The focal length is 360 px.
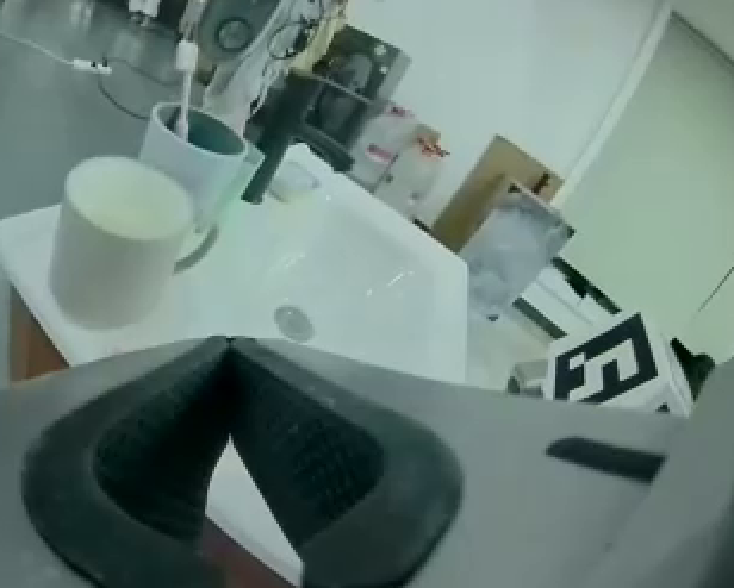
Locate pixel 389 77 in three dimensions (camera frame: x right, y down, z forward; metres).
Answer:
(0.221, -1.294, 2.031)

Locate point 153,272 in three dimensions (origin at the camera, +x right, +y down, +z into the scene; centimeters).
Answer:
(-12.6, -0.7, 19.5)

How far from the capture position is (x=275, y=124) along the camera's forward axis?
0.376 metres

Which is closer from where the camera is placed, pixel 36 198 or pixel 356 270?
pixel 356 270

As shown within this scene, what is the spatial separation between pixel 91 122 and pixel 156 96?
25.11 inches

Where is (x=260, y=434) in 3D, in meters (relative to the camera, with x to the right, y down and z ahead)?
(-0.027, 0.041, 0.102)

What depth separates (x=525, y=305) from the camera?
10.760 ft

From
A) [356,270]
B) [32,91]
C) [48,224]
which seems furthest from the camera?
[32,91]

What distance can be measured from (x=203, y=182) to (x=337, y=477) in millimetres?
208

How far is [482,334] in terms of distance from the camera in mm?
2586

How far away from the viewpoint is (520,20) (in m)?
2.227

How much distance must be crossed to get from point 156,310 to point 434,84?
289.0cm

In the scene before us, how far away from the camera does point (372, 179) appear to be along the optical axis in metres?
2.411

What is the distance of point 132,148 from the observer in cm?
108.0

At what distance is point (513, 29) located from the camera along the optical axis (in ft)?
7.461

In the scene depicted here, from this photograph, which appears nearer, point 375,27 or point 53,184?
point 53,184

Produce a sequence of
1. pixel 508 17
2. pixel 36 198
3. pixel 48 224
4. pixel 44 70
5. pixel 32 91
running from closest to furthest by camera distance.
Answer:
1. pixel 48 224
2. pixel 36 198
3. pixel 32 91
4. pixel 44 70
5. pixel 508 17

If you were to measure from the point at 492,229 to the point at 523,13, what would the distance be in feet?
5.168

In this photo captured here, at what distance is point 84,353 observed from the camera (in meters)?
0.193

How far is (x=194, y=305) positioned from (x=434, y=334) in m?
0.342

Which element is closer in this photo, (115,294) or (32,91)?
(115,294)

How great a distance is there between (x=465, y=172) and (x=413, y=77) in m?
0.839

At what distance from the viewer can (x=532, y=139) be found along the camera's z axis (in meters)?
2.602
